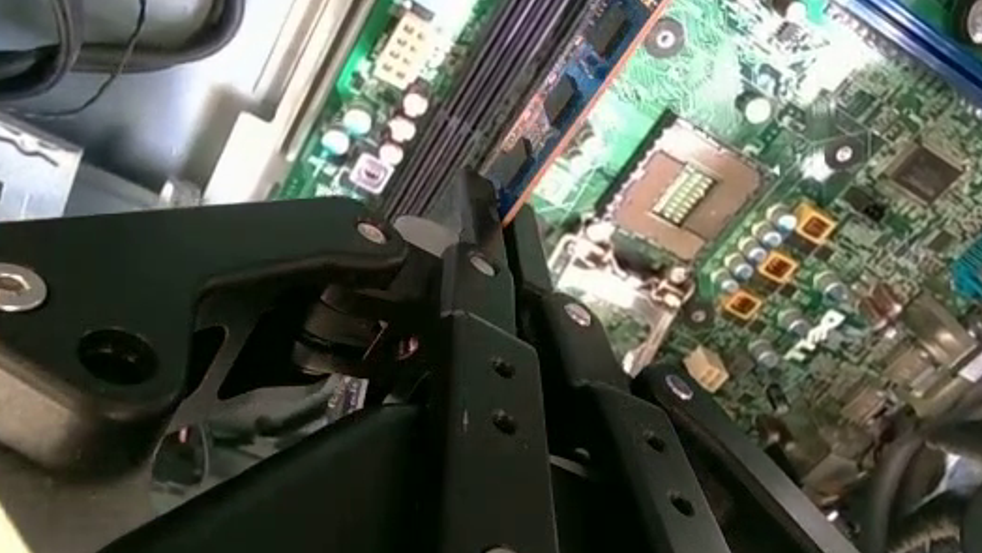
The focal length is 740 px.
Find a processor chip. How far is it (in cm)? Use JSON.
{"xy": [690, 186], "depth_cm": 24.7}
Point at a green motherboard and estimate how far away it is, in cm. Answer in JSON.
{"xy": [769, 197], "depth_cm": 25.1}
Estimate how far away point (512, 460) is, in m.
0.076
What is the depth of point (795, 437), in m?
0.297
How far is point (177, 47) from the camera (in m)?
0.227
